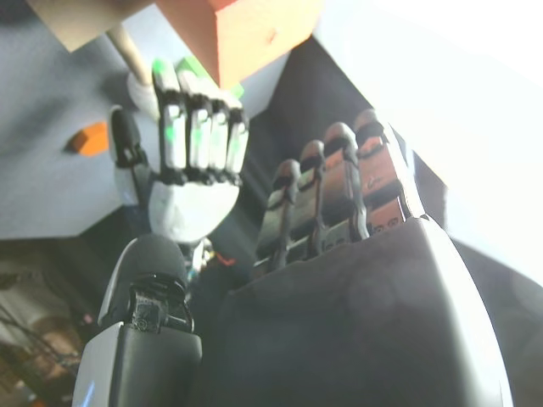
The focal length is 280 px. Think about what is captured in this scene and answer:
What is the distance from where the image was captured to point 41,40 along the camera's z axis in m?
0.205

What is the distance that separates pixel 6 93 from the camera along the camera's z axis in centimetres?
22.2

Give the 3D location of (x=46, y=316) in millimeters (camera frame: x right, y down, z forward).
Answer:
(-899, 369, 1009)

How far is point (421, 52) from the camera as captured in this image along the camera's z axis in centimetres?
50.2

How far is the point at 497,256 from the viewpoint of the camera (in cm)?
72.8

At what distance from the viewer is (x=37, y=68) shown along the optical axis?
0.223 meters

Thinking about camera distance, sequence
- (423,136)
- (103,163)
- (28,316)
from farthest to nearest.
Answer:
(28,316) → (423,136) → (103,163)

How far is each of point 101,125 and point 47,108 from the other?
84 millimetres

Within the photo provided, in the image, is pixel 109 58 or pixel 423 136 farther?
pixel 423 136

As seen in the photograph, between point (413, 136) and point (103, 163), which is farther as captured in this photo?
point (413, 136)

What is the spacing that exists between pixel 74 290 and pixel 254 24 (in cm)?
119.2

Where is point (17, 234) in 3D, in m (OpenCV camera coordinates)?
(-0.450, 0.030, 0.450)

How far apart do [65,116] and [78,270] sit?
91.9cm

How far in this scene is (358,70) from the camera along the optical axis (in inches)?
23.95

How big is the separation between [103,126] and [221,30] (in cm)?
27.4

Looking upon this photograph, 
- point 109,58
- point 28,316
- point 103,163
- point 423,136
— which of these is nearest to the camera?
point 109,58

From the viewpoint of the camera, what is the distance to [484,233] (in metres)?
0.704

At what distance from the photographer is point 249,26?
181 millimetres

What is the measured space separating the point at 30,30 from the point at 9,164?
0.178 metres

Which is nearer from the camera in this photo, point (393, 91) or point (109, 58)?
point (109, 58)

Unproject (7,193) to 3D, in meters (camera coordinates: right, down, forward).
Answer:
(-0.353, -0.028, 0.339)

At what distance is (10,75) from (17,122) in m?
0.065

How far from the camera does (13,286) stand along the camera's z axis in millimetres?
966
